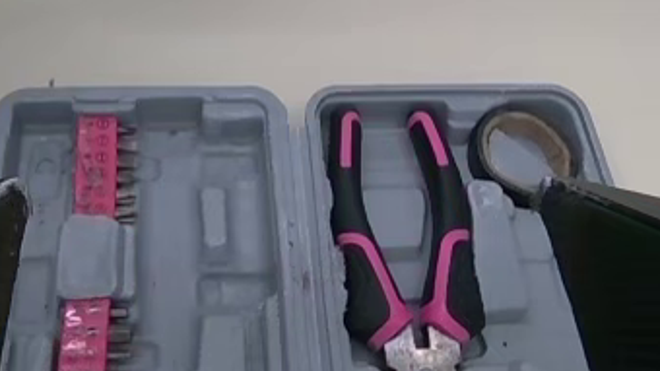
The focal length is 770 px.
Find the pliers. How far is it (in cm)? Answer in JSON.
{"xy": [418, 342], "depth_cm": 24.5}
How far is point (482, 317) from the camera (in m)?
0.245
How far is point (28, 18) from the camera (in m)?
0.329
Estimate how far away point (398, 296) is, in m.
0.250
